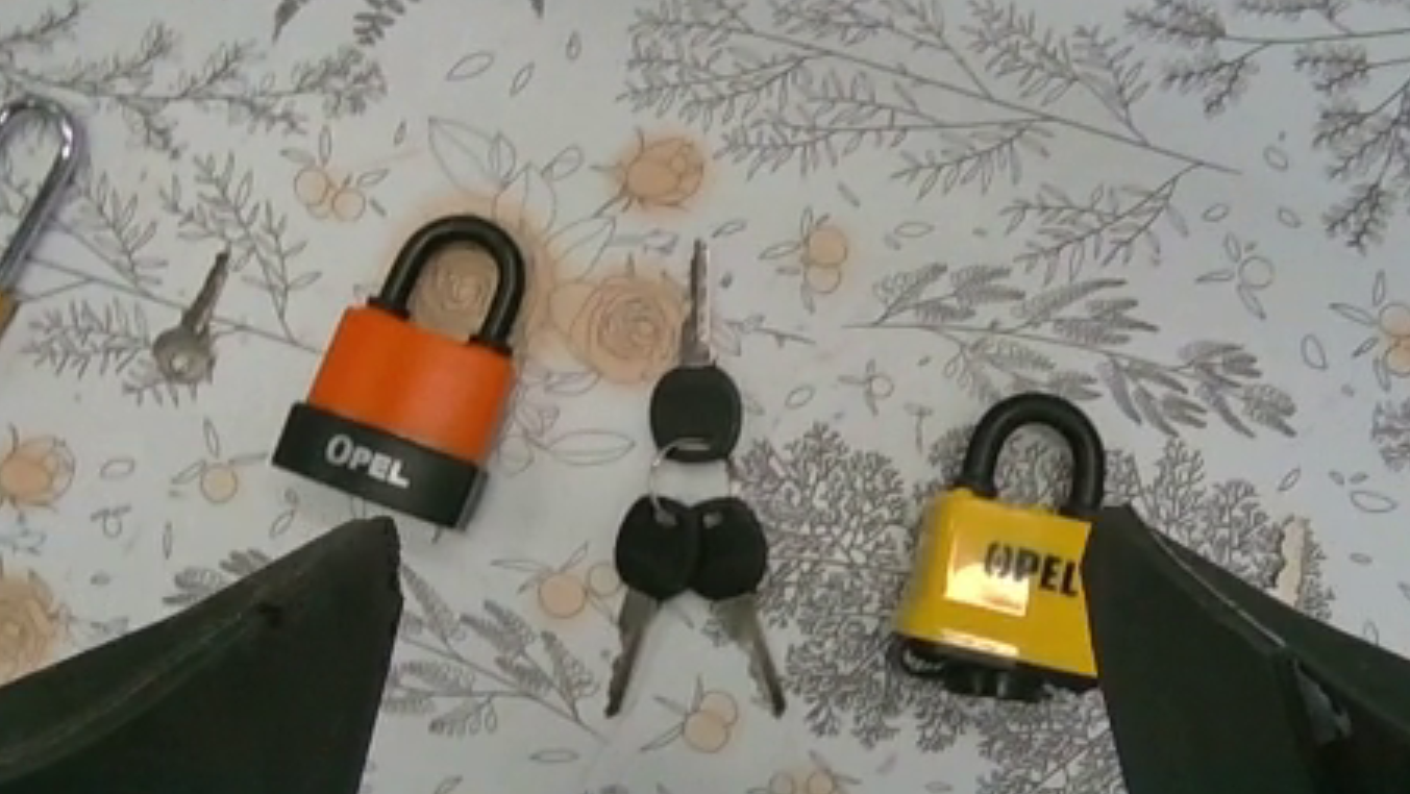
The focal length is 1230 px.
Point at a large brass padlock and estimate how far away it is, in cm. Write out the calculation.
Position in the image: (992, 620)
Edges: (993, 694), (1007, 397)
Size in the image = √((1007 − 993)² + (694 − 397)²) = 297 px
Physical size ≈ 6.8 cm
Depth = focal length × physical size ÷ size in the image = 1230 × 6.8 ÷ 297 = 28.2 cm
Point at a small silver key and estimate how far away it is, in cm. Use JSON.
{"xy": [186, 354], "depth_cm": 30.3}
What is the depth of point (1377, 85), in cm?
30.5
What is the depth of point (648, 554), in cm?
29.2
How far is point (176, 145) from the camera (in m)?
0.307
